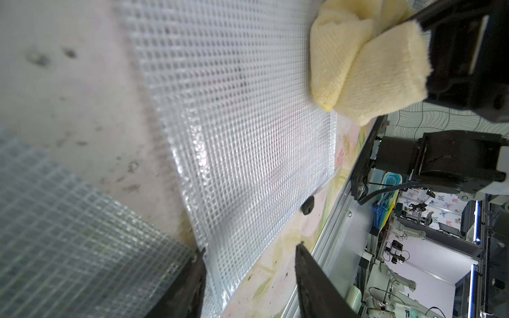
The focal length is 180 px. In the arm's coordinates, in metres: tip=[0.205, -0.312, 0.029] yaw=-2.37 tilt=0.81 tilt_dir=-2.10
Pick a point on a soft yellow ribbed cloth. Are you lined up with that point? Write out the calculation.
Soft yellow ribbed cloth: pixel (370, 66)
Where the gripper would land, going straight down: (230, 238)
Gap right in the picture: about 0.077 m
Gap up in the picture: about 0.093 m
Picture right, in the arm's axes = (cos(yaw), sin(yaw)) = (cos(-2.37), sin(-2.37)) = (-0.717, -0.697)
Picture up, in the arm's axes = (-sin(yaw), cos(yaw)) = (0.697, -0.717)
Move = gap right * picture right + gap up * picture up = 0.077 * (-0.717, -0.697) + 0.093 * (0.697, -0.717) = (0.010, -0.120) m
Target = tip + move = (0.205, -0.312) + (0.010, -0.120) = (0.215, -0.432) m
Distance to move = sqrt(0.010^2 + (-0.120)^2) = 0.120 m
Lined up (within 0.02 m)? 0.120 >= 0.02, so no
